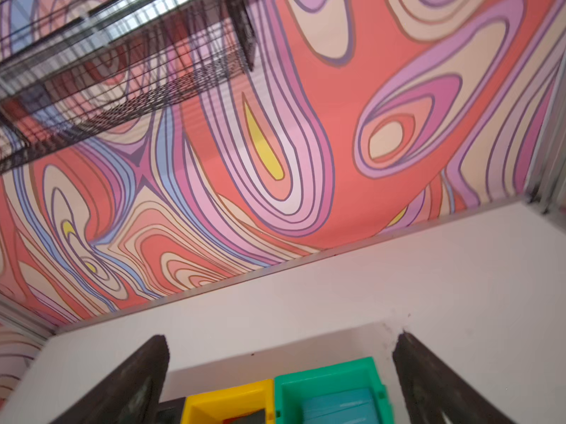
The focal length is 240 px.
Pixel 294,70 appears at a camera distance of 34.8 centimetres.
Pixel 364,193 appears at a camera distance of 45.9 centimetres.
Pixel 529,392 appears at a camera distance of 26.3 centimetres.
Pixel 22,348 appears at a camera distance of 60.3 centimetres.
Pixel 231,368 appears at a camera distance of 39.7 centimetres.
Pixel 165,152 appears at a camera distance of 40.9 centimetres.
